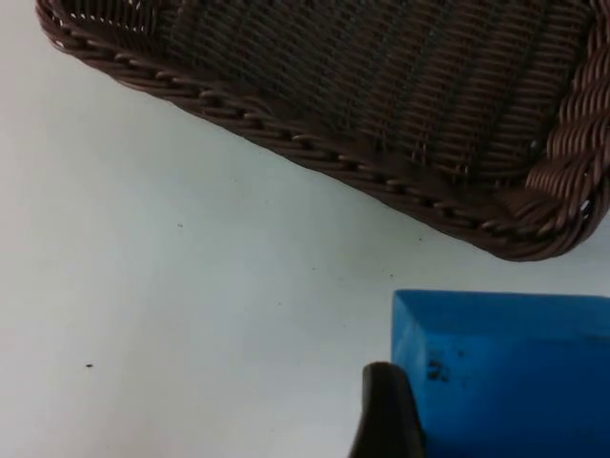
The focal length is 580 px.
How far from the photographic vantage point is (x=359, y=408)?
298mm

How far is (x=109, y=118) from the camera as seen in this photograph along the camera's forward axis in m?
0.348

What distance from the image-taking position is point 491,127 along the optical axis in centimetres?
30.4

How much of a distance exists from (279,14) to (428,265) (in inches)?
6.47

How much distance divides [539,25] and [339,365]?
0.209 metres

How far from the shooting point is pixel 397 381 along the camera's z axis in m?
0.106

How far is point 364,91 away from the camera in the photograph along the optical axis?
31.8cm

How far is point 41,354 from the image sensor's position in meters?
0.324

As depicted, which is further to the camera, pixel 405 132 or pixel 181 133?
pixel 181 133

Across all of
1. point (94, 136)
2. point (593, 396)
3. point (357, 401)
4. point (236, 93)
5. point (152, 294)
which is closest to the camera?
point (593, 396)

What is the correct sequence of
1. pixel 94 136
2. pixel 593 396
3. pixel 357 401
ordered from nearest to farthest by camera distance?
pixel 593 396 → pixel 357 401 → pixel 94 136

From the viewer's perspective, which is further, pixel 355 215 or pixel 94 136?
pixel 94 136

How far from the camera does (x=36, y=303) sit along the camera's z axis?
33.0cm

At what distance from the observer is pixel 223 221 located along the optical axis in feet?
1.070

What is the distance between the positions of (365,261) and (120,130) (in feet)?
0.539

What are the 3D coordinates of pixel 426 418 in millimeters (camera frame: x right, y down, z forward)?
(20, 28, 95)

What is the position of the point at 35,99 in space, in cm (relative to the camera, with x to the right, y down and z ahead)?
(-16.3, -8.9, 35.6)

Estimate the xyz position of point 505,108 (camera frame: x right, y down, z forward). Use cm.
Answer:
(10.5, -7.1, 30.5)

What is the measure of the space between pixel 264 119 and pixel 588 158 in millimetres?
143

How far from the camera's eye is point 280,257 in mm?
318

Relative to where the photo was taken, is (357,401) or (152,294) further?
(152,294)

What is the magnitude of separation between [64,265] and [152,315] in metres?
0.060

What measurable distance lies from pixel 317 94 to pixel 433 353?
0.817ft
